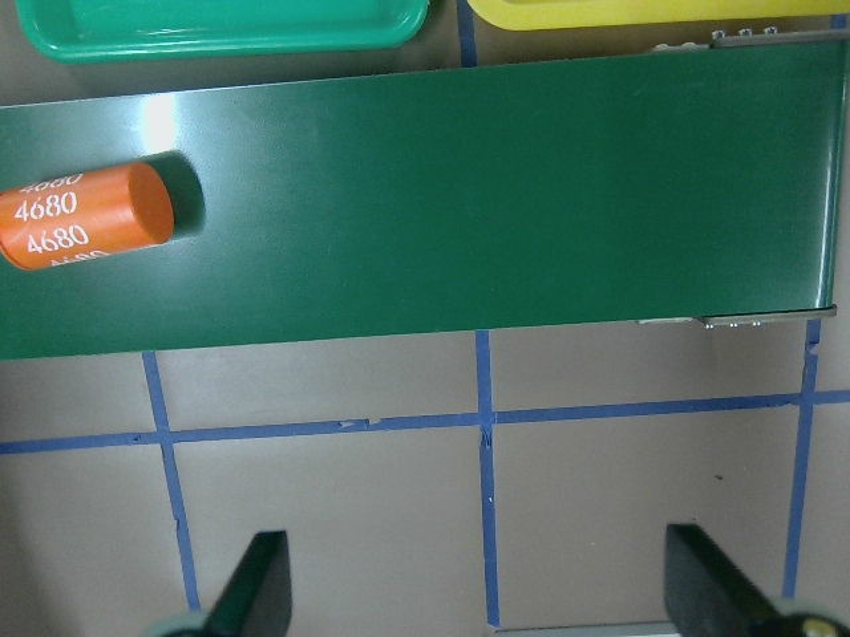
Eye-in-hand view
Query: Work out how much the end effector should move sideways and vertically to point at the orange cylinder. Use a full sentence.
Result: Relative to where the gripper currently aims, the orange cylinder lies 19.2 cm to the left and 10.0 cm up.
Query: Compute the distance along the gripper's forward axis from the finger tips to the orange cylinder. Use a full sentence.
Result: The approach-axis offset between the TCP and the orange cylinder is 18.4 cm.
